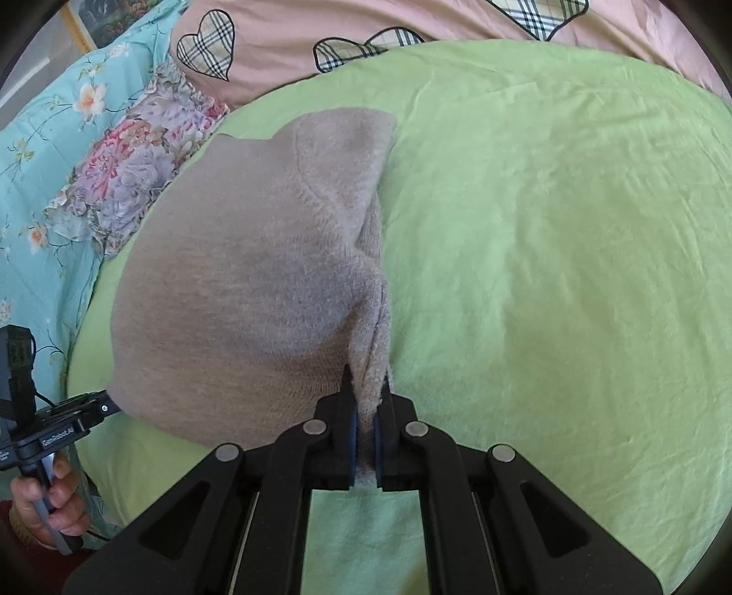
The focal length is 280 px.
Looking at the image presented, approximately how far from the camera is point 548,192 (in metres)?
0.15

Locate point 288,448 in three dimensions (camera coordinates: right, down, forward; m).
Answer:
(-0.020, 0.039, 0.066)

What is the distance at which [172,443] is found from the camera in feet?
0.47

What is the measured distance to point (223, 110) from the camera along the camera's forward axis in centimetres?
48.0

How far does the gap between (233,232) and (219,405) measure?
89 mm

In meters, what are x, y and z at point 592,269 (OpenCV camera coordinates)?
(0.123, -0.017, 0.113)

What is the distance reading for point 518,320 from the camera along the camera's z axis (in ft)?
0.40

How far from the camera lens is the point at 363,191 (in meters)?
0.14

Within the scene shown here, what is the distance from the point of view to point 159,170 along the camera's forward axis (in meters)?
0.44

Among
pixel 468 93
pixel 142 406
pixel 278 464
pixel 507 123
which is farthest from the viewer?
pixel 468 93

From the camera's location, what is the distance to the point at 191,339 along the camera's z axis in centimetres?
12.7

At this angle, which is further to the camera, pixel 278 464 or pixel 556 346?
pixel 556 346

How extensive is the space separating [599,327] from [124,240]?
0.68m

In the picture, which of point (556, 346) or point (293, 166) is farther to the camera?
point (293, 166)

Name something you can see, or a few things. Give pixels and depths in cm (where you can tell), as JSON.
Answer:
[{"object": "green blanket", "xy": [549, 256], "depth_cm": 13.2}, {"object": "teal floral sheet", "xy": [41, 151]}, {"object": "floral cushion", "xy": [133, 160]}]

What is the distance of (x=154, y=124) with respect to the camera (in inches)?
15.02

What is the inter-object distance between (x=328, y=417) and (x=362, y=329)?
0.119 feet

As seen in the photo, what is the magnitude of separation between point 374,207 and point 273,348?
0.306ft
